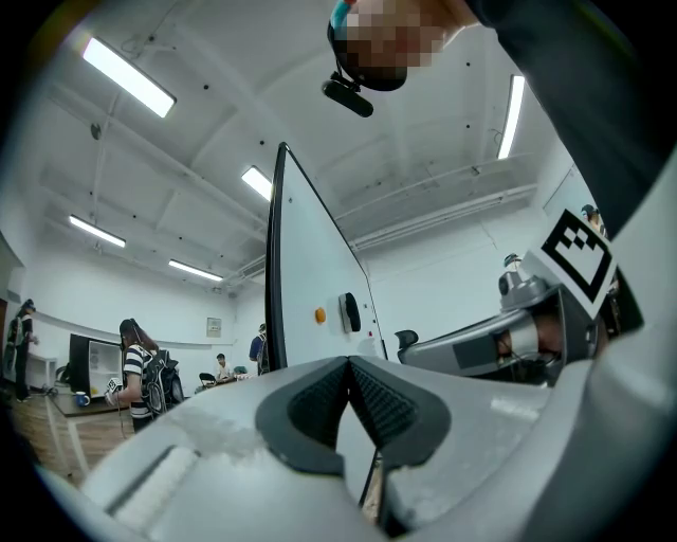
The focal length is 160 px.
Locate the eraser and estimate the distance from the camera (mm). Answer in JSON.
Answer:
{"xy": [349, 313], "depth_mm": 424}

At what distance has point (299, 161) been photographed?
7.213 feet

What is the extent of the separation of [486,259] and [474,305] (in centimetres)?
86.5

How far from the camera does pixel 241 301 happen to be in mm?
4781

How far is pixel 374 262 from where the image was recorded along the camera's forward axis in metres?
3.221

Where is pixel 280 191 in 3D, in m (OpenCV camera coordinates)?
(-0.123, -0.165, 0.287)

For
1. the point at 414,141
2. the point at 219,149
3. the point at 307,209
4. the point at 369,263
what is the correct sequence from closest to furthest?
the point at 307,209 < the point at 219,149 < the point at 414,141 < the point at 369,263

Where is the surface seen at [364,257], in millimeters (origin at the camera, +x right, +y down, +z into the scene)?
(471, -329, 3348)

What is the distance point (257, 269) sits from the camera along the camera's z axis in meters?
3.697

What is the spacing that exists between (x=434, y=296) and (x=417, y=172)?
7.830 feet

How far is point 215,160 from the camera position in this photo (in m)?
1.759

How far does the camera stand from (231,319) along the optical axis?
4649mm

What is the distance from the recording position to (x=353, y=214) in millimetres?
3105

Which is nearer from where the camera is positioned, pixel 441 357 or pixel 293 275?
pixel 441 357

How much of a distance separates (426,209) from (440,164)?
94.6 centimetres

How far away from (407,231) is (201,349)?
5994mm

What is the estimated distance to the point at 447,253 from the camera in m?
2.638

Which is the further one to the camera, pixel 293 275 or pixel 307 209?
pixel 307 209
